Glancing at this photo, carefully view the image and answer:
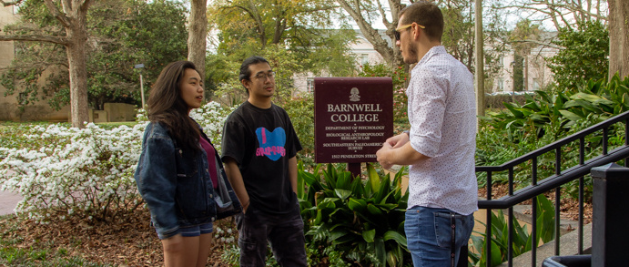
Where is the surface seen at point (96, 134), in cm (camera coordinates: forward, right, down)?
(555, -249, 1)

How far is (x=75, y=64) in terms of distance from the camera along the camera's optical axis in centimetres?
1293

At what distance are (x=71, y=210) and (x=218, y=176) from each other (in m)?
3.58

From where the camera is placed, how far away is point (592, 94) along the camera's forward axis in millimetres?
6404

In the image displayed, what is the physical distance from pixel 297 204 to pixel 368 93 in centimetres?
183

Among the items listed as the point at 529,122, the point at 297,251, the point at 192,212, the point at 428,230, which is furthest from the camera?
the point at 529,122

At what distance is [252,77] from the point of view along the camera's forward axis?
131 inches

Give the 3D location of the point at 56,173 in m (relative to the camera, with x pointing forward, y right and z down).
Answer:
(5.24, -2.77, 0.43)

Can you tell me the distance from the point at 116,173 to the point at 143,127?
73cm

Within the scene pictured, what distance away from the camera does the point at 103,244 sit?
530 centimetres

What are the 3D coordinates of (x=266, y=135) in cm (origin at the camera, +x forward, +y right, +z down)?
(331, -32, 1)

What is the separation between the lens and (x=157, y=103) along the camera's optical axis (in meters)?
2.85

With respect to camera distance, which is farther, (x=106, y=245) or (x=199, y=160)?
(x=106, y=245)

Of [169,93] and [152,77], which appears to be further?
[152,77]

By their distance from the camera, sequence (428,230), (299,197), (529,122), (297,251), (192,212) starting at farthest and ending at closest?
(529,122) → (299,197) → (297,251) → (192,212) → (428,230)

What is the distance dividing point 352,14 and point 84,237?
1935cm

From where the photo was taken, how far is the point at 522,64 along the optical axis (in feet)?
170

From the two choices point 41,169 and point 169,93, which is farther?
point 41,169

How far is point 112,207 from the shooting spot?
619 centimetres

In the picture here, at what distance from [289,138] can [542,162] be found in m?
3.26

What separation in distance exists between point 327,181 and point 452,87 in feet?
8.41

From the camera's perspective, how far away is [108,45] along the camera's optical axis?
3135 cm

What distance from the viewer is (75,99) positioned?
514 inches
